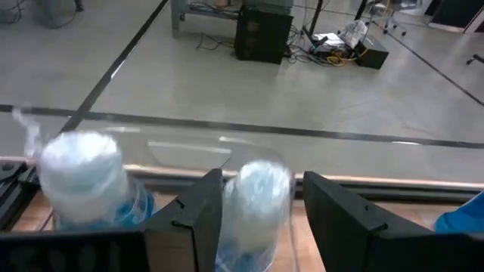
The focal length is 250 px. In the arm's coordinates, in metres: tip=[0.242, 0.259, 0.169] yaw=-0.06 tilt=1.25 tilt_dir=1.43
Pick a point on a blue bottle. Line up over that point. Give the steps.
Blue bottle: pixel (255, 198)
Spot straight below the gripper: (266, 181)
Offset right in the picture ≈ -0.005 m
Offset up in the picture ≈ -0.007 m
Picture right, in the arm's axes = (cos(yaw), sin(yaw)) = (cos(-0.06), sin(-0.06)) = (0.998, -0.060)
Picture up, in the arm's axes = (-sin(yaw), cos(yaw)) = (0.060, 0.998)
Move = offset right × picture right + offset up × picture up = -0.005 × (0.998, -0.060) + (-0.007) × (0.060, 0.998) = (-0.005, -0.007) m
Target = tip + move = (0.242, 0.259) + (-0.005, -0.007) = (0.237, 0.252) m
Distance to move = √((-0.005)² + (-0.007)²) = 0.009 m
Lined up to begin with (within 0.02 m)? 0.009 < 0.02, so yes
